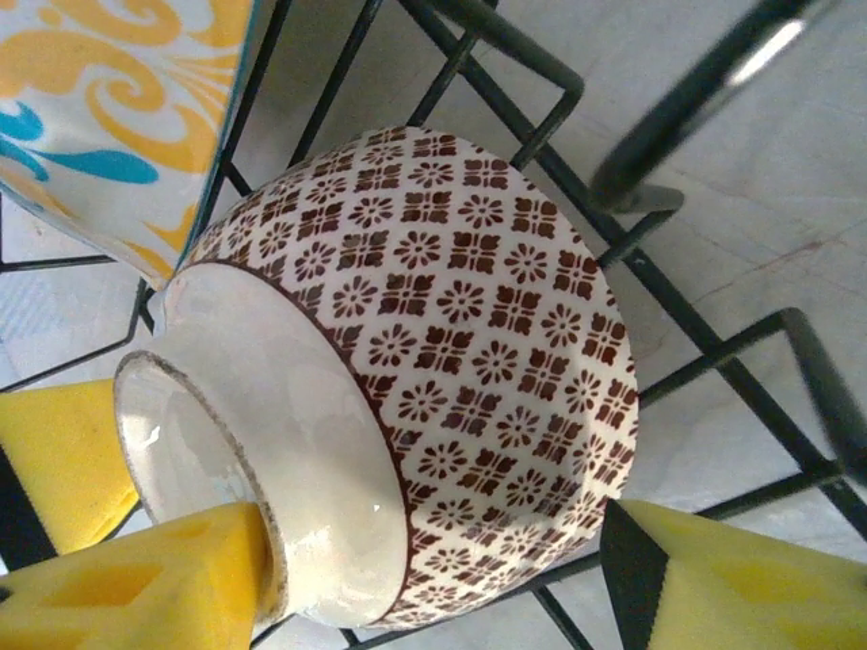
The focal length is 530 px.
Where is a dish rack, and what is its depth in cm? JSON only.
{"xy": [835, 406], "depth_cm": 10.6}
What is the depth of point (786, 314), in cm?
10.7
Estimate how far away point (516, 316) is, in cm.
8.3
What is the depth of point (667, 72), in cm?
10.8
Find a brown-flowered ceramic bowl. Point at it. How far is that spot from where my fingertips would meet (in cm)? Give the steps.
Where the fingertips would meet: pixel (435, 527), depth ≈ 9.3 cm
Brown-flowered ceramic bowl: pixel (389, 362), depth ≈ 7.8 cm
Ahead = object depth − fingertip depth = 7.8 − 9.3 = -1.5 cm
Right of the fingertips ≈ -0.7 cm
Down from the fingertips ≈ -3.0 cm
Distance = √(ahead² + right² + down²) = √((-1.5)² + (-0.7)² + (-3.0)²) = 3.4 cm
